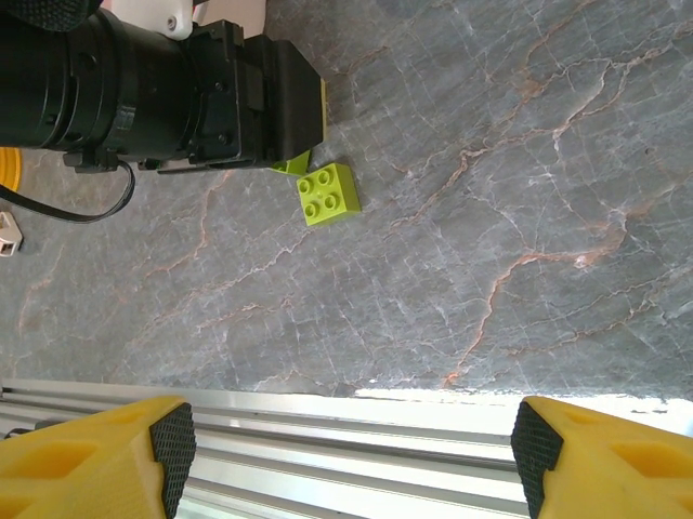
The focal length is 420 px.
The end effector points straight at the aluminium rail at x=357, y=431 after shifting 0.004 m right and 0.159 m down.
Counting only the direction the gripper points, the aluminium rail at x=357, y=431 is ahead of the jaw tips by 0.136 m.
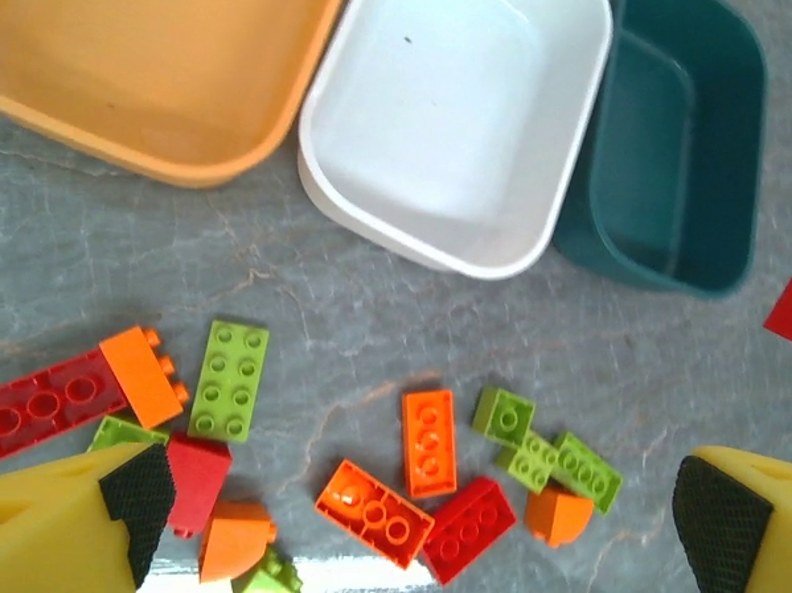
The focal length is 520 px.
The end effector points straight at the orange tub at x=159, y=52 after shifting 0.153 m left and 0.060 m up.
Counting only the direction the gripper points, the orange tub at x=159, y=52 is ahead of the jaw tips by 0.252 m.
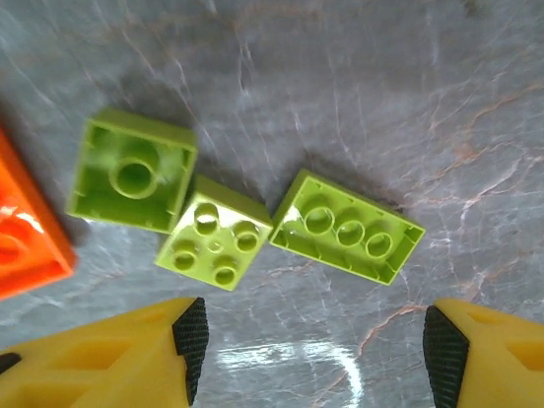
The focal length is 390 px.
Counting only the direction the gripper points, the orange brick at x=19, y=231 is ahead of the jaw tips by 0.035 m.
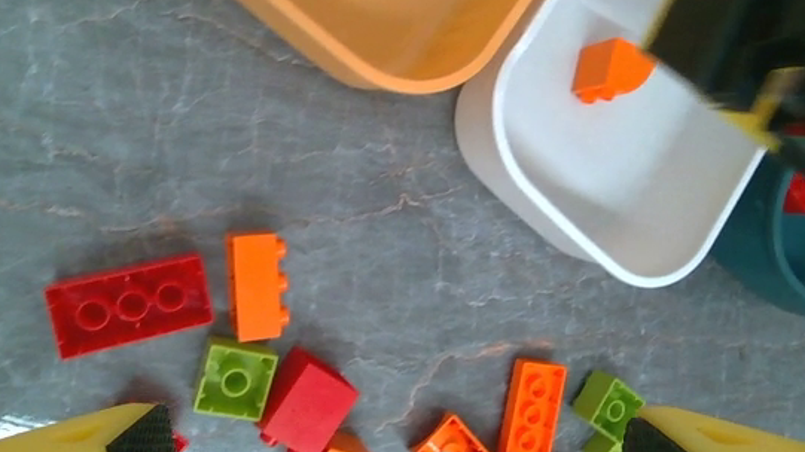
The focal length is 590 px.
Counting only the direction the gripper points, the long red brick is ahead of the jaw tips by 0.141 m.
